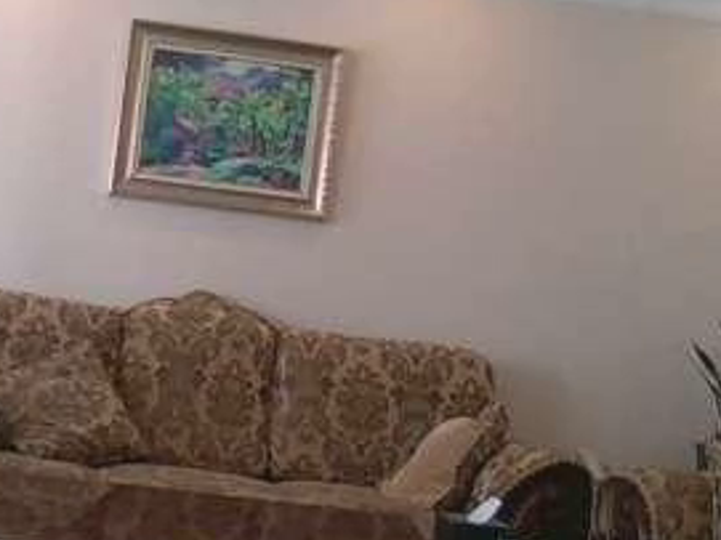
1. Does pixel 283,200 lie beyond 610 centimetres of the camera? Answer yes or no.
no
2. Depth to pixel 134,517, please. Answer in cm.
201.8 centimetres
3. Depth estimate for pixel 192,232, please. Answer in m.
3.795 metres
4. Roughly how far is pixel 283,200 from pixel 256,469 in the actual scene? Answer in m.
1.010 metres
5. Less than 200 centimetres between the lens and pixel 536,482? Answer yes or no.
no
